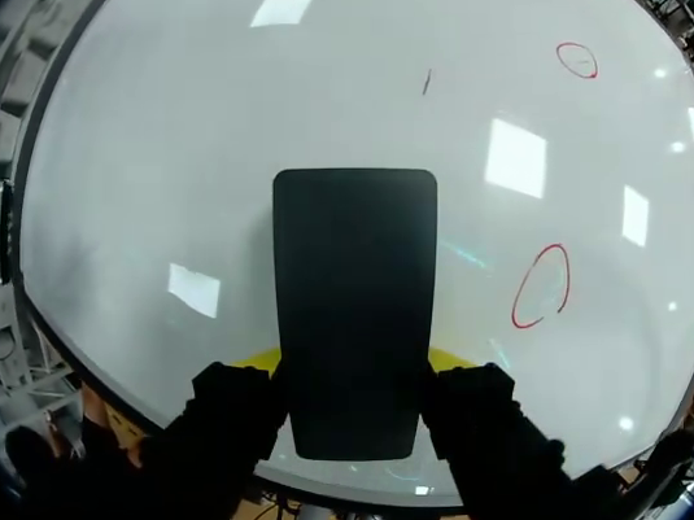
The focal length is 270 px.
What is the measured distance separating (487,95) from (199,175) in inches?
5.89

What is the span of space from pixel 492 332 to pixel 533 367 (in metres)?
0.04

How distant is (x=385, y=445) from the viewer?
9.1cm

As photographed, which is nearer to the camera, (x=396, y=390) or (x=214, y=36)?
(x=396, y=390)

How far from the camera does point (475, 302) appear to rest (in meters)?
0.11

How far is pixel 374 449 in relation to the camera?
0.298ft

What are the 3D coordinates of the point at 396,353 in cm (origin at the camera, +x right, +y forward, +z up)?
(1.6, 8.4, -3.0)

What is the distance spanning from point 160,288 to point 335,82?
142mm

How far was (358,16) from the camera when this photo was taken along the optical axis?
104mm

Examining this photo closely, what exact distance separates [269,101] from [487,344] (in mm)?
157

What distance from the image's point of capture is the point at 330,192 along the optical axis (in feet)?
0.25

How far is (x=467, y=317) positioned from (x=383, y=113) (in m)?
0.10

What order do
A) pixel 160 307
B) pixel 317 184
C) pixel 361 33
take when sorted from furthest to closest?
pixel 160 307 → pixel 361 33 → pixel 317 184

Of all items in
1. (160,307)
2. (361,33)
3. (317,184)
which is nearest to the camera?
(317,184)

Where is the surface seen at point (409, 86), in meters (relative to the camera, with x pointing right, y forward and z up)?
(0.029, 0.106, 0.081)

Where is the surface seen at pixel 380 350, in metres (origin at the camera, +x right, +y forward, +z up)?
(0.011, 0.084, -0.029)

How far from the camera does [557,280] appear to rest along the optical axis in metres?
0.11

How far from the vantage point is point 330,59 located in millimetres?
108

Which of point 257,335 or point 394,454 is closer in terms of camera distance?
point 394,454

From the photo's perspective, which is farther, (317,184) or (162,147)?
(162,147)

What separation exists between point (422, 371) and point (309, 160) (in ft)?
0.32

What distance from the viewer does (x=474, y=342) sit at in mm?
114

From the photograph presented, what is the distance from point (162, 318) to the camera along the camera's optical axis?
5.04 inches
